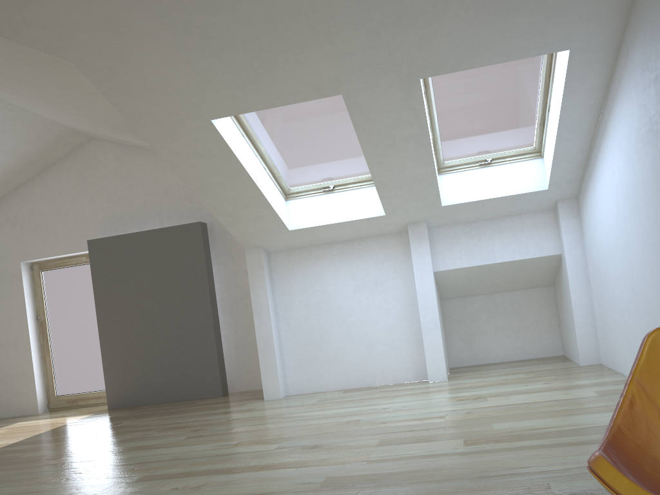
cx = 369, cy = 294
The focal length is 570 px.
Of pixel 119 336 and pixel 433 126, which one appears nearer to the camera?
pixel 433 126

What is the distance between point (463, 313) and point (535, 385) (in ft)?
6.71

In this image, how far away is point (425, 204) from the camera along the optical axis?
5803 millimetres

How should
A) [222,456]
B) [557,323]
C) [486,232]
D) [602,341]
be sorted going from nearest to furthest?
[222,456]
[602,341]
[486,232]
[557,323]

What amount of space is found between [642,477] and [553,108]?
406 centimetres

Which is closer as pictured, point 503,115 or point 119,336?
point 503,115

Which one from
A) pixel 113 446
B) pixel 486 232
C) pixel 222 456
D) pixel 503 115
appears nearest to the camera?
pixel 222 456

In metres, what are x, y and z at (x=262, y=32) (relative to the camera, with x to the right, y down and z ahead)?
(-0.69, -1.69, 3.69)

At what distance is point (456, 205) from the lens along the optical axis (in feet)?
19.2

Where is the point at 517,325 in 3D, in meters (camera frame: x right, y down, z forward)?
(1.79, 0.37, 6.94)

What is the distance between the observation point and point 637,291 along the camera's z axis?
4343 mm

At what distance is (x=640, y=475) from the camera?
1457 millimetres

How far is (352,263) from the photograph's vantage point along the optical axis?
21.0 feet

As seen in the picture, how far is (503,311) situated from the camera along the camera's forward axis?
274 inches

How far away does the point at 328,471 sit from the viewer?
324 cm

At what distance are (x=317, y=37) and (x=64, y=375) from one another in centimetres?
662

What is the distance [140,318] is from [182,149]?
3.37 metres

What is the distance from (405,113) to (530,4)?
1221 millimetres

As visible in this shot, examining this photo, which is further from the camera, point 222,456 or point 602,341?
point 602,341

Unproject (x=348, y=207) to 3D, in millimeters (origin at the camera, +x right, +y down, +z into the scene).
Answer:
(-223, -916, 6013)

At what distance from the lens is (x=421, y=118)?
4.58 m

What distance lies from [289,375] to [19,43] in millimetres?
4054

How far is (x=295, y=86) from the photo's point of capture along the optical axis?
4.15m
